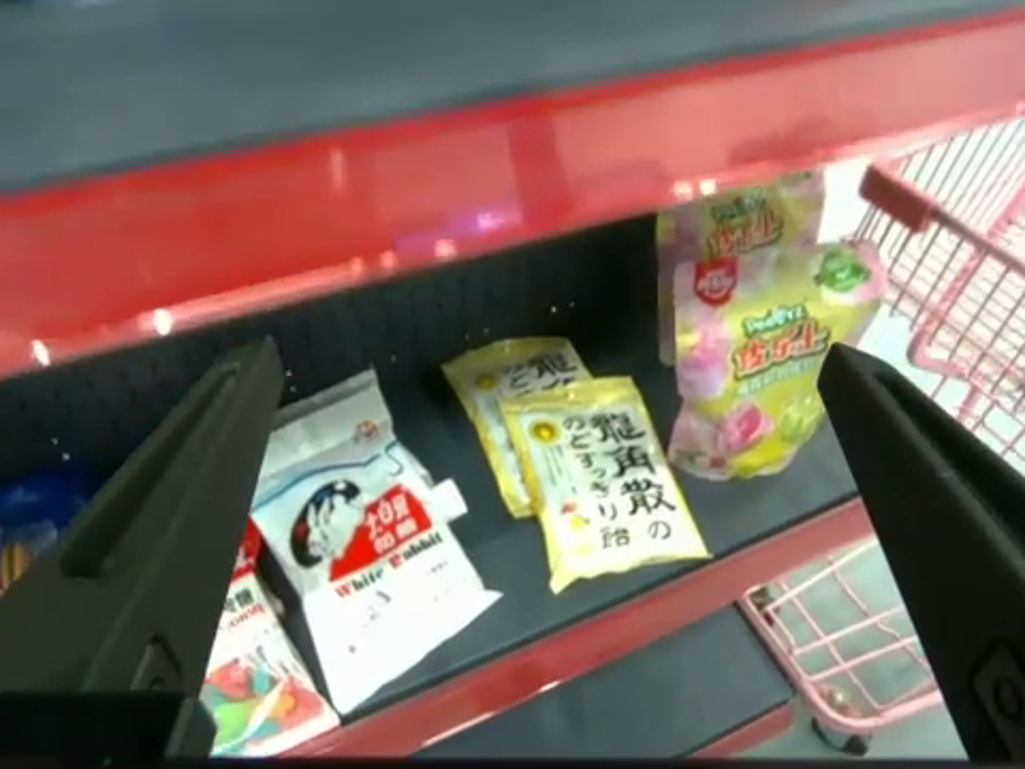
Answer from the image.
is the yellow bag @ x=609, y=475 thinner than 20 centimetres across yes
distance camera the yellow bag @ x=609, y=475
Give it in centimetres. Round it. 59 centimetres
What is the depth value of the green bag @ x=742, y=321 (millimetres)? 533 millimetres
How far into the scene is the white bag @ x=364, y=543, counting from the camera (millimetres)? 524 millimetres
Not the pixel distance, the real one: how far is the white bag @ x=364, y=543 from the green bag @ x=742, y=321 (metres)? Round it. 0.33 metres
